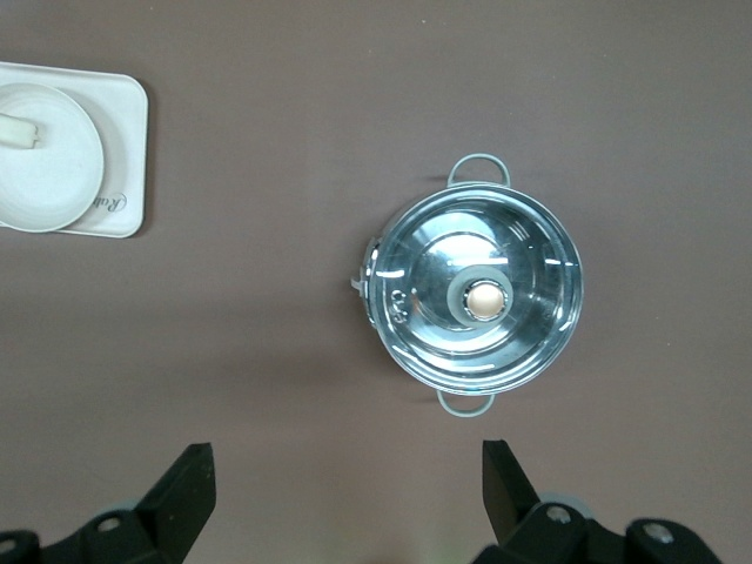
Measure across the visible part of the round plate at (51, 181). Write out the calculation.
Actual size ≈ 19.2 cm
Edge pixels: (52, 88), (52, 229)
Size in the image = 229 - 88 = 141 px
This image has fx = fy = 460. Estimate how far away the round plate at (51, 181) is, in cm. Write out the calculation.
Depth = focal length · actual size / size in the image = 460 · 19.2 / 141 = 62.6 cm
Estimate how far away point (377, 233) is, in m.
0.632
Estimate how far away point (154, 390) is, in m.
0.664
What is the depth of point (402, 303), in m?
0.556
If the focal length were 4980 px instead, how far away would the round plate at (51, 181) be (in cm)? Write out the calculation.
Depth = focal length · actual size / size in the image = 4980 · 19.2 / 141 = 678.1 cm
